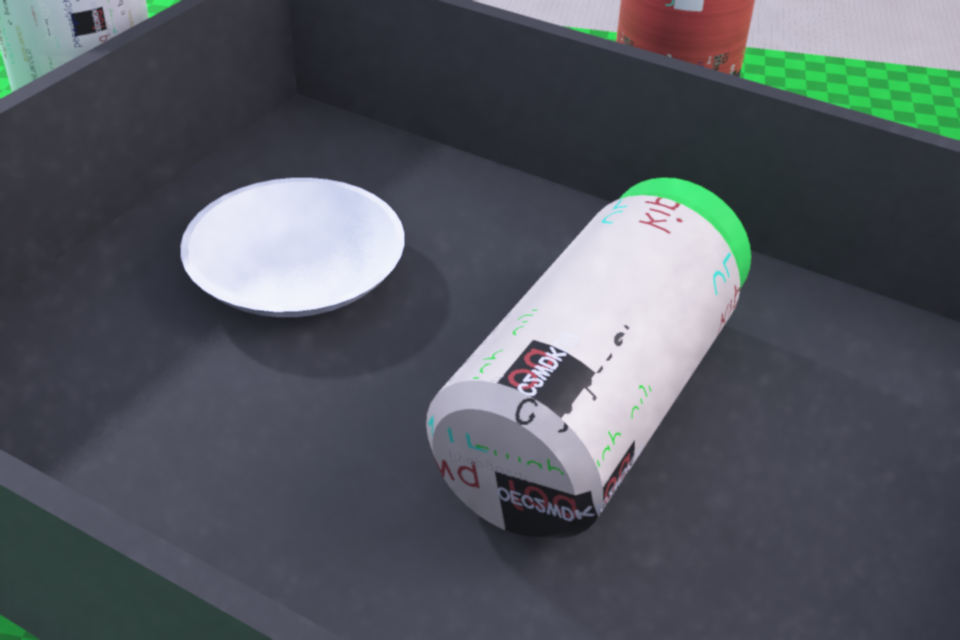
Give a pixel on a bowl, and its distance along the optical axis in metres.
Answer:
(292, 246), 0.474 metres

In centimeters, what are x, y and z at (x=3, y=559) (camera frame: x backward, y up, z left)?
(-31.5, -6.6, 13.1)

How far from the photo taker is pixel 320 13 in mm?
537

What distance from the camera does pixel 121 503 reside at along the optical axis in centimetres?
37.3

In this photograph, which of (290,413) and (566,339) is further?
(290,413)

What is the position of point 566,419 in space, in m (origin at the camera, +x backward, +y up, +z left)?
(-0.328, -0.029, -0.025)

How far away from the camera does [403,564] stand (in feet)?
1.175

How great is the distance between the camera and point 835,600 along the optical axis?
0.353 meters

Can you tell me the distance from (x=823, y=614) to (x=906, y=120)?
319mm

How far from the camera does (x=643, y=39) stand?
1.683 ft

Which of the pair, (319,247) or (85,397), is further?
(319,247)

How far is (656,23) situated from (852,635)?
0.279 meters

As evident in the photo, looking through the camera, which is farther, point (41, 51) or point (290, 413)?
point (41, 51)

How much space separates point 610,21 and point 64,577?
6.129ft

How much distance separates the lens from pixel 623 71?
1.542 feet

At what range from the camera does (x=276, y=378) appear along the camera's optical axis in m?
0.420

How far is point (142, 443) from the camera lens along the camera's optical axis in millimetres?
394

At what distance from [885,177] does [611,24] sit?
1.660 metres
